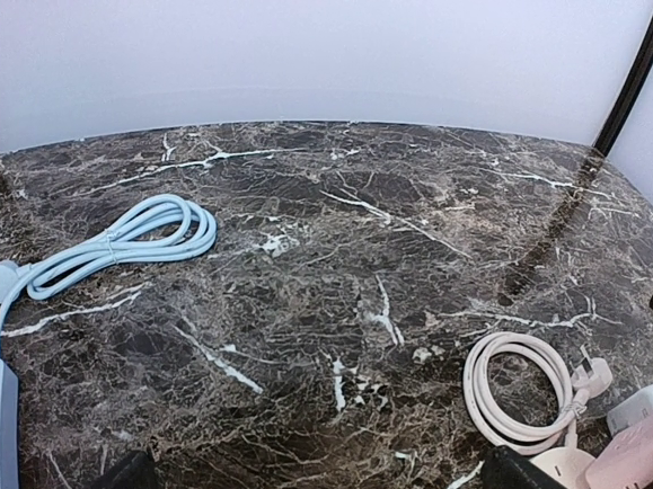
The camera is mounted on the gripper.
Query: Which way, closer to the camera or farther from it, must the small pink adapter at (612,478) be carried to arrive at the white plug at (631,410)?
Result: farther
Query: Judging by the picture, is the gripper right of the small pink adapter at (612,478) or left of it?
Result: left
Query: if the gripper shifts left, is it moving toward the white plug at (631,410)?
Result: no
